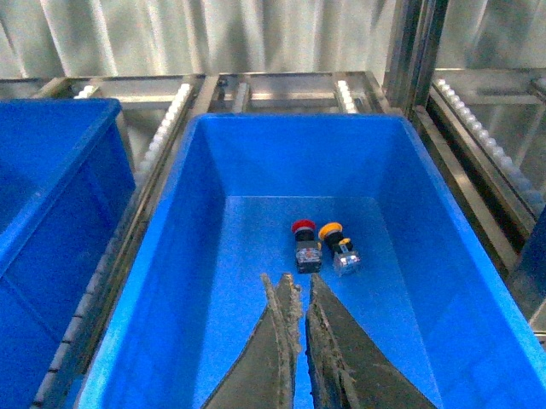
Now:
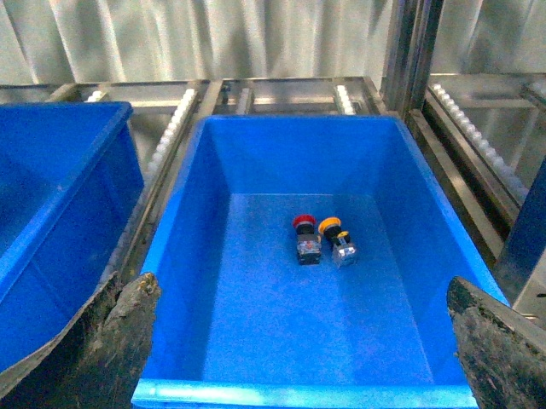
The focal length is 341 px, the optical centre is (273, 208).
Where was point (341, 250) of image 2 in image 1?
[343, 259]
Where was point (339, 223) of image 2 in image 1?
[340, 229]
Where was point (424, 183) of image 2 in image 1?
[432, 188]
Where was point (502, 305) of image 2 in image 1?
on the gripper
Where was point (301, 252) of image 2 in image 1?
[300, 260]
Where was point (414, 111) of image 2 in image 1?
[417, 107]
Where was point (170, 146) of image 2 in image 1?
[163, 144]
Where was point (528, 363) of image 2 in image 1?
on the gripper
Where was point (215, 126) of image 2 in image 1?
[209, 125]
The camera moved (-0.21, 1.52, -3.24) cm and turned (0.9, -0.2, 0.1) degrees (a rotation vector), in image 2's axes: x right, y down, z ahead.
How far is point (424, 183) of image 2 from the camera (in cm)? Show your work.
In image 1: (432, 188)
Lens distortion: small
Without the rotation = (432, 188) rotated by (-0.9, 0.2, -0.1) degrees = (433, 193)
Disparity in y = 193 - 183 = 10 px
Pixels from centre = 193 - 208 = -15 px
Depth = (focal length * move down - pixels from centre * move ahead) / disparity = (341 * 1.52 - (-15) * (-3.24)) / 10 = (518.32 - 48.6) / 10 = 469.72 / 10 = 47.0 cm
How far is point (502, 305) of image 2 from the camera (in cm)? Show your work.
In image 1: it moves with the camera, so can't triangulate
Depth ~ 8.4 cm
